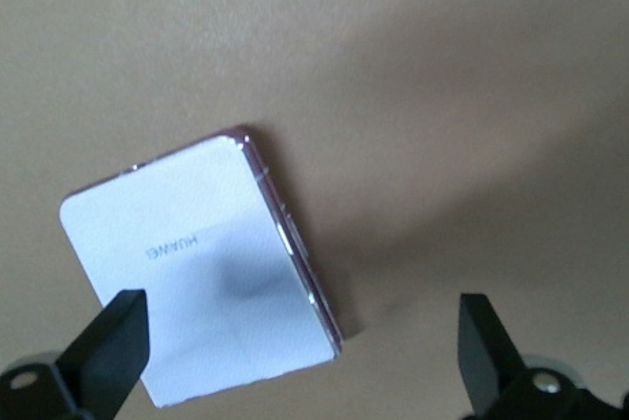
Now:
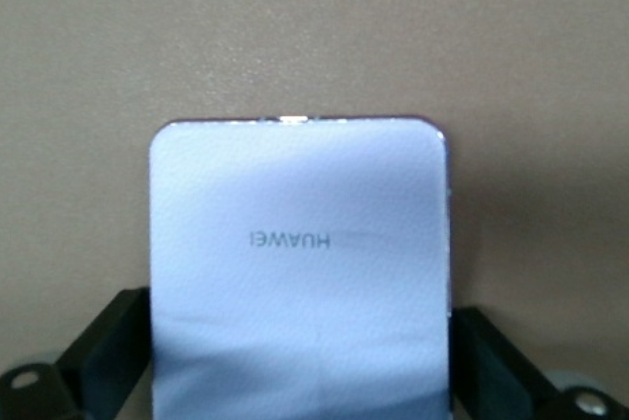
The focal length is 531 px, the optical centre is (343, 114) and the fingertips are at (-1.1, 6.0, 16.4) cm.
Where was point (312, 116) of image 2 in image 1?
[152, 161]
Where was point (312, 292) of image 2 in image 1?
[200, 275]
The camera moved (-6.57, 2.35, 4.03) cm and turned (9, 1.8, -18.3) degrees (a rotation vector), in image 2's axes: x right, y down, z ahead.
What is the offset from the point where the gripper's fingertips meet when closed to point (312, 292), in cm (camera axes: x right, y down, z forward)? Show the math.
Match in image 1: (200, 275)
Lens distortion: small
Without the rotation = (200, 275) rotated by (-9, -1.8, 18.3) degrees = (114, 311)
Shift in x = 114 - 312 = -198 px
Pixels from centre = 114 - 343 = -229 px
Depth = (focal length * move right - pixels from centre * move ahead) / shift = (531 * (-6.57) - (-229) * 4.03) / (-198) = (-3488.67 - (-922.87)) / (-198) = -2565.8 / (-198) = 13.0 cm
Right of the camera = (x - centre x) * depth / focal length = (312 - 343) * 13.0 / 531 = -0.8 cm
Down from the camera = (y - centre y) * depth / focal length = (292 - 114) * 13.0 / 531 = 4.4 cm
Offset = (right, down, depth) - fingertips = (-0.8, 4.4, 13.0) - (-1.1, 6.0, 16.4) = (0.3, -1.6, -3.4) cm
Is that point where the fingertips would close? no
